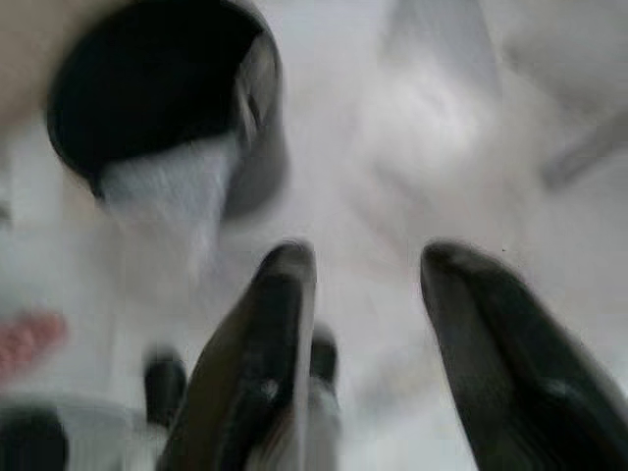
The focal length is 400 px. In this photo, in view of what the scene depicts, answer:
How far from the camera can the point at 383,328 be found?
26.56 inches

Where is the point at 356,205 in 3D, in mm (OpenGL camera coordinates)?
(83, 47, -714)

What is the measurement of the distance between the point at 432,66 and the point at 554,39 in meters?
0.258

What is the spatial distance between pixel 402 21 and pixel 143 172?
0.583m

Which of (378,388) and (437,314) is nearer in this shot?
(437,314)

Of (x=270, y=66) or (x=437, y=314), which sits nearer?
(x=437, y=314)

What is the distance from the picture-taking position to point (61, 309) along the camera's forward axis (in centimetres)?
73.6

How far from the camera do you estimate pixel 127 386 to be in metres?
0.695

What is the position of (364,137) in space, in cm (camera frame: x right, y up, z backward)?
(9.9, 17.2, -73.1)

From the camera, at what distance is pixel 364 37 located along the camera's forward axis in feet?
2.481

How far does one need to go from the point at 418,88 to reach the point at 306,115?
214 mm

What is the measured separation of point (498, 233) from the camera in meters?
0.703

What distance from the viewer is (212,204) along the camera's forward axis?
0.440 metres

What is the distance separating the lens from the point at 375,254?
699 mm

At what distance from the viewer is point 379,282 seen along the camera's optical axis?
69.0cm

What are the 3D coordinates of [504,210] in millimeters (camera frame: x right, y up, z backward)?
(347, 38, -708)

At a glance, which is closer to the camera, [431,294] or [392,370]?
[431,294]

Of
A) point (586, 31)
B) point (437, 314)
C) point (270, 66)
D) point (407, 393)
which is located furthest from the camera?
point (586, 31)

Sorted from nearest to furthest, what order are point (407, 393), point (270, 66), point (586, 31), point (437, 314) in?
point (437, 314) → point (270, 66) → point (407, 393) → point (586, 31)

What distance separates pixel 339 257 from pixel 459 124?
33.1 cm

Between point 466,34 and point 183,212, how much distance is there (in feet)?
2.106

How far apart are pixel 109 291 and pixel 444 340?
2.485 feet

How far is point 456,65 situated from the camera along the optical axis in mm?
745
